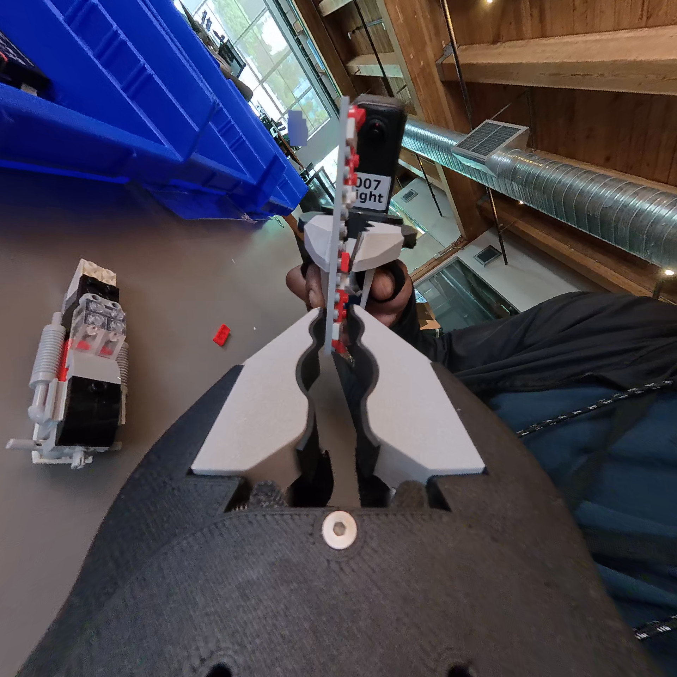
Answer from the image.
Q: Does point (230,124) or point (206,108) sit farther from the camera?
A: Point (230,124)
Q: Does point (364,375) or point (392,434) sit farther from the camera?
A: Point (364,375)
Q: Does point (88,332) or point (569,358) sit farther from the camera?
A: Point (569,358)
